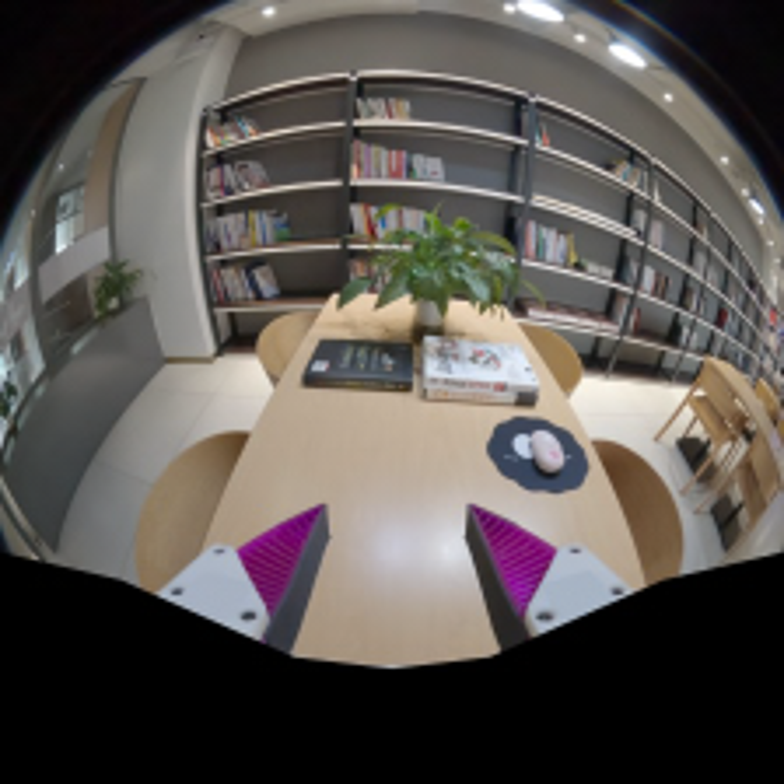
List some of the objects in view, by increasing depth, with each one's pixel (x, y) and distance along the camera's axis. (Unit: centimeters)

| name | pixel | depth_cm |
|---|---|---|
| wooden chair | [176, 512] | 45.3 |
| wooden table | [397, 474] | 49.7 |
| pink computer mouse | [547, 449] | 49.8 |
| black mouse pad | [509, 453] | 54.1 |
| green potted plant | [435, 264] | 68.1 |
| white book | [446, 362] | 69.3 |
| black book | [365, 365] | 70.9 |
| wooden chair | [565, 365] | 94.8 |
| wooden chair | [278, 341] | 100.6 |
| white book | [435, 169] | 162.0 |
| white book | [264, 278] | 206.6 |

